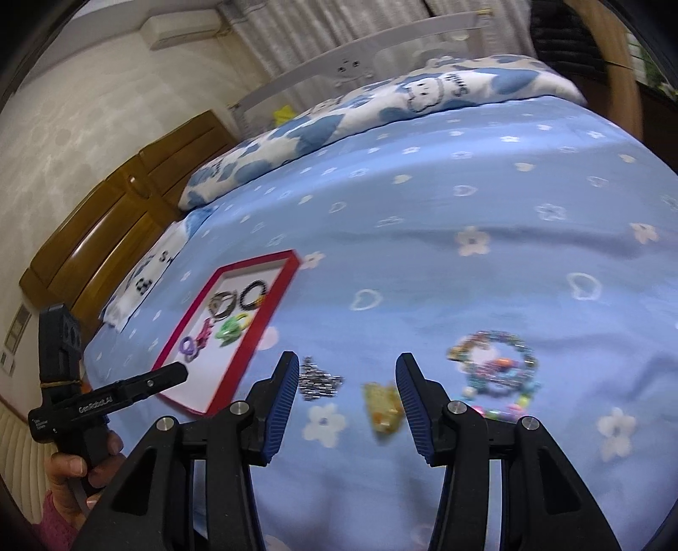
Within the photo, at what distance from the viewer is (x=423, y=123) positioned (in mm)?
692

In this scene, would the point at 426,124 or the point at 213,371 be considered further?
the point at 426,124

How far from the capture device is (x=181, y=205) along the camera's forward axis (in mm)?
1257

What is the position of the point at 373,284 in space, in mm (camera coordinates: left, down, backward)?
(-37, -7, -317)

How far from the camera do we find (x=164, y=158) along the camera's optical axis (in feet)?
3.84

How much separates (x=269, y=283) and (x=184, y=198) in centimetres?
124.9

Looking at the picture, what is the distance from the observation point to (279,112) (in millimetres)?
1473

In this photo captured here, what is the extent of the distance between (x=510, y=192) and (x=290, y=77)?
5.461 feet

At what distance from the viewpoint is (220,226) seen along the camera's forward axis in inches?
32.50

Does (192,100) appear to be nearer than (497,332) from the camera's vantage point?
No

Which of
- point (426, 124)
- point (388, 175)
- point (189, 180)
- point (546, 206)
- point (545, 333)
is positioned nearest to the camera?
point (545, 333)

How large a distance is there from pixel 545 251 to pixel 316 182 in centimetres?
59.5

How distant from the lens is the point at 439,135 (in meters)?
0.57

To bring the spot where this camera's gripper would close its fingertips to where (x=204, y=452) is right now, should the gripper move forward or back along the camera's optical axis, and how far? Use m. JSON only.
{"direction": "back", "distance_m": 0.067}

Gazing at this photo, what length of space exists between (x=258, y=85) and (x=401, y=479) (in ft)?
9.23

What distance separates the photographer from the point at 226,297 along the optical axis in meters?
0.46

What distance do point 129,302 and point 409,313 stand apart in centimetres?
100.9

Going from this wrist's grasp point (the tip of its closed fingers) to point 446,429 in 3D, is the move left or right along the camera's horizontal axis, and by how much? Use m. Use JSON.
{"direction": "right", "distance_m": 0.031}

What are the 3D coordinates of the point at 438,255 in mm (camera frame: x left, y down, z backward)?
(-116, -43, -301)

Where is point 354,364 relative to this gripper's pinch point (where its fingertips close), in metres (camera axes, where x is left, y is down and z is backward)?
(-0.009, 0.036, -0.119)

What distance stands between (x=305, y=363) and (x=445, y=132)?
66.8 centimetres

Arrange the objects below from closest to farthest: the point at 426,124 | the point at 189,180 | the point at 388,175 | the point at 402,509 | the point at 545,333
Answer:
the point at 402,509 → the point at 545,333 → the point at 388,175 → the point at 426,124 → the point at 189,180

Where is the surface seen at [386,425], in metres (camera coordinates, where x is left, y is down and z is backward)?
(-0.034, 0.107, -0.185)

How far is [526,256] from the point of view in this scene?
0.773 ft

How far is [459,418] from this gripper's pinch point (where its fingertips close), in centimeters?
7.0

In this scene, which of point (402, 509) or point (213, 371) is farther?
point (213, 371)

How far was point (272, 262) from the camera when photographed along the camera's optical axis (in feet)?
1.47
